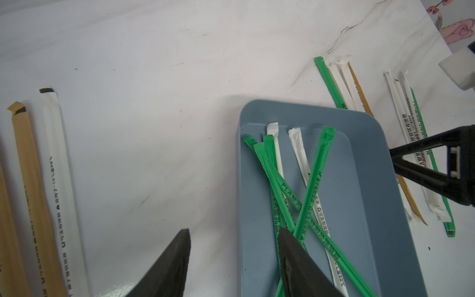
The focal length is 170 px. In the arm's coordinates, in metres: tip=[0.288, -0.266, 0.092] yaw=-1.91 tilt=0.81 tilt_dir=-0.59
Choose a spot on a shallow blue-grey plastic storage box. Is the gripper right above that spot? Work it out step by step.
Shallow blue-grey plastic storage box: at (358, 191)
Going straight down, the gripper lands at: (216, 223)
Error right in the image ≈ 0.186 m
Error up in the image ≈ 0.031 m
Image right, in the arm's axes = (cos(yaw), sin(yaw)) = (cos(-1.91), sin(-1.91)) = (-0.333, -0.943)
Image up, in the arm's axes = (-sin(yaw), cos(yaw)) = (0.943, -0.333)
Move = error right × image right + error up × image up = 0.186 × (-0.333, -0.943) + 0.031 × (0.943, -0.333) = (-0.033, -0.186) m
New position = tip + move = (0.288, -0.266) + (-0.033, -0.186) = (0.255, -0.452) m
Distance to move = √((-0.033)² + (-0.186)²) = 0.189 m
Lined up (within 0.02 m)? 0.189 ≥ 0.02, so no
